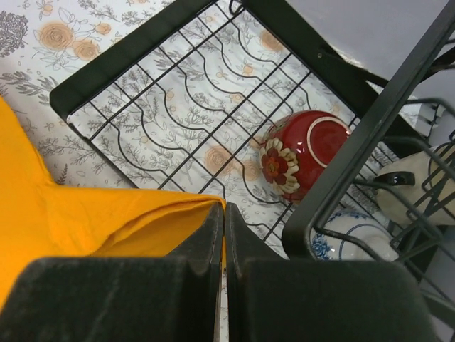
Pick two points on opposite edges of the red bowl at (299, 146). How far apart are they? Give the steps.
Actual size ≈ 9.8 cm
Opposite edges: (270, 184), (324, 112)
Size in pixels = √((324 − 270)² + (184 − 112)²) = 90 px
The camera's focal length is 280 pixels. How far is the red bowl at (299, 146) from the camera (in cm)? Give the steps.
Distance from the camera = focal length × actual size / size in pixels = 280 × 9.8 / 90 = 30.5 cm
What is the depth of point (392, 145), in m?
0.391
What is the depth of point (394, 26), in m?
0.366
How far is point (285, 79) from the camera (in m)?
0.391
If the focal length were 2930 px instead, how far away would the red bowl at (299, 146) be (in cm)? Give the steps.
Distance from the camera = focal length × actual size / size in pixels = 2930 × 9.8 / 90 = 319.0 cm
